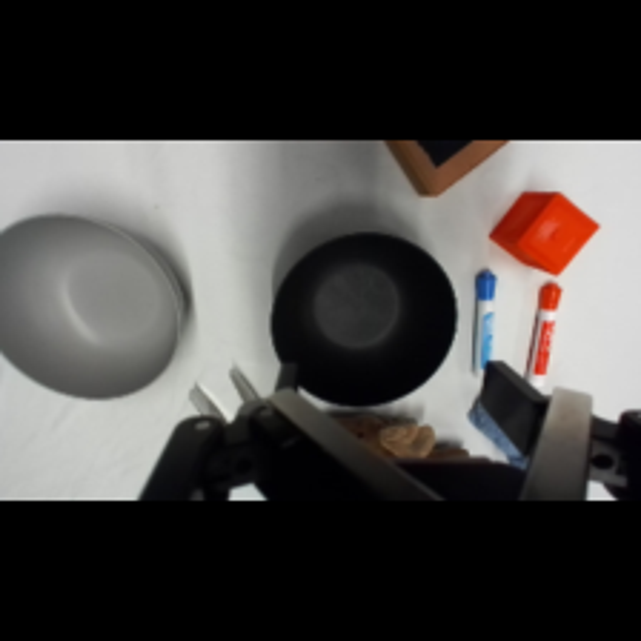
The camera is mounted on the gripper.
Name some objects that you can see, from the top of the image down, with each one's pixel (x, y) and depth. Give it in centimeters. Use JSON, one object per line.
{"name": "brown wooden box", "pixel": [427, 178], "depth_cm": 30.5}
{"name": "red cube", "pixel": [542, 230], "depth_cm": 30.9}
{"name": "red marker", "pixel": [550, 296], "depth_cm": 36.9}
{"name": "gray bowl", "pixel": [87, 307], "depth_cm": 36.3}
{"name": "black bowl", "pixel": [364, 319], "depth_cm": 38.0}
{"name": "blue marker", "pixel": [485, 330], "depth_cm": 38.0}
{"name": "blue cloth", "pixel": [482, 422], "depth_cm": 41.3}
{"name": "brown plush toy", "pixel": [393, 439], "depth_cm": 37.9}

